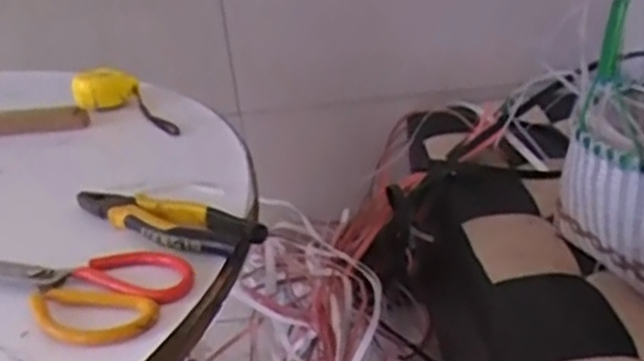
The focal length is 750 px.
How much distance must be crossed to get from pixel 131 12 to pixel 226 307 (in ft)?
2.836

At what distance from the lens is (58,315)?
20.94 inches

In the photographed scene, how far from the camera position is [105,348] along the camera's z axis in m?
0.486

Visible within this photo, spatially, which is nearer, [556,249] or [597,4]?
[597,4]

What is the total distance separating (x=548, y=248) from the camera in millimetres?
1001

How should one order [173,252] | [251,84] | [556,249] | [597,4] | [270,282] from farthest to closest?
[251,84] → [270,282] → [556,249] → [597,4] → [173,252]

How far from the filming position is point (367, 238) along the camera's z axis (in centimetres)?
132.4

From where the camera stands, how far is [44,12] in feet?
6.891

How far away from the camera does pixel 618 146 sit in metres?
0.818

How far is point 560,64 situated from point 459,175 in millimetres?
235

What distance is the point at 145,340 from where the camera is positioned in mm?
491

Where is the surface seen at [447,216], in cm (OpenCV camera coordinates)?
(20.9, 5.9, 123.6)

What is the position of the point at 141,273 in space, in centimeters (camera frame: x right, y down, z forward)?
(-13.3, 6.9, 55.9)

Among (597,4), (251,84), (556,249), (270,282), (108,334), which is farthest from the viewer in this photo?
(251,84)

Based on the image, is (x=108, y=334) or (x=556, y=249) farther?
(x=556, y=249)

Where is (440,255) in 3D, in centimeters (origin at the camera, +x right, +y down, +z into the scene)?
(20.4, 13.0, 128.5)

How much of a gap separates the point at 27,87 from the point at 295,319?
1.724ft

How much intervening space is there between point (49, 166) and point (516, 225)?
0.626 m

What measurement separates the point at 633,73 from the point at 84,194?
2.831 ft

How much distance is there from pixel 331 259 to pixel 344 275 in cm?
3.5

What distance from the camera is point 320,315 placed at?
3.854 feet

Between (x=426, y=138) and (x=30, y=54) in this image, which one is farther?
(x=30, y=54)

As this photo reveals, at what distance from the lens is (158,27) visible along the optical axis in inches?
77.63
